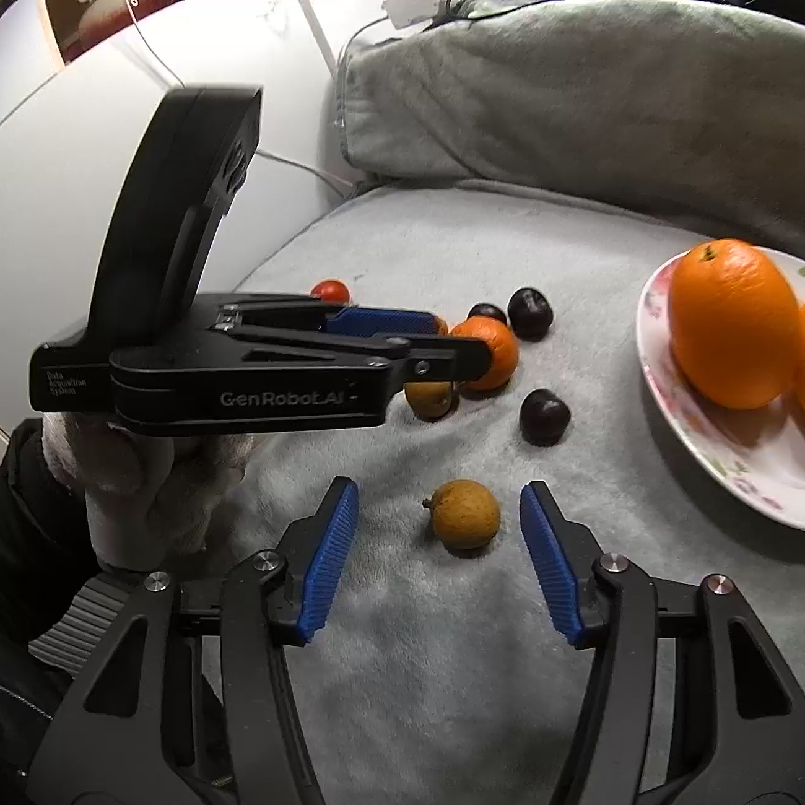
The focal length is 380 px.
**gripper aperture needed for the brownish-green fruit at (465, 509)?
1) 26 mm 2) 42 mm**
1)

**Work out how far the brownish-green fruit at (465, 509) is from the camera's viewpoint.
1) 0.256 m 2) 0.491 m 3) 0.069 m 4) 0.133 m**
4)

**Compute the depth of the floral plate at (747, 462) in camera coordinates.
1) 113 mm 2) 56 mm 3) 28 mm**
1)

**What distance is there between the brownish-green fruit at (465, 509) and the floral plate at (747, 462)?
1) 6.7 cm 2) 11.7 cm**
2)

